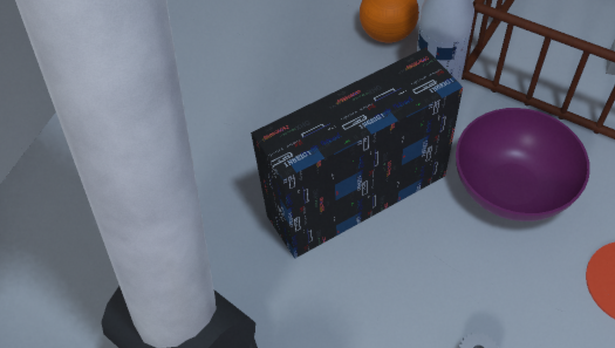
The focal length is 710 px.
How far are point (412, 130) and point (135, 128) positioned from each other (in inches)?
15.65

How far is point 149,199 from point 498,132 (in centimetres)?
53.4

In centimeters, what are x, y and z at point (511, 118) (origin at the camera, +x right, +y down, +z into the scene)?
(24.2, -6.5, 84.1)

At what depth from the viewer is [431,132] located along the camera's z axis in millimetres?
750

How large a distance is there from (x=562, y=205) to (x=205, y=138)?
0.435 m

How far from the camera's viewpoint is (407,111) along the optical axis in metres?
0.699

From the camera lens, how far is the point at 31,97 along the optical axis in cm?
205.1

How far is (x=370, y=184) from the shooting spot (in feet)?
2.503

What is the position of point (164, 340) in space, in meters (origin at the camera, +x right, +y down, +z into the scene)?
(-0.115, 0.134, 0.575)

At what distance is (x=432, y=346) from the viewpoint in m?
0.735

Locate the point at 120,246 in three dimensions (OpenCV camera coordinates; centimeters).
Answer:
(-12.4, 4.8, 47.2)

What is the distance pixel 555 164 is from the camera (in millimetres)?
831

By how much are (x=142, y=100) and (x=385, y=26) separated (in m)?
0.606

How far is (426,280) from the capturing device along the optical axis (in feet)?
2.547

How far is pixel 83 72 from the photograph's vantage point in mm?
345

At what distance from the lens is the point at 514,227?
0.806m
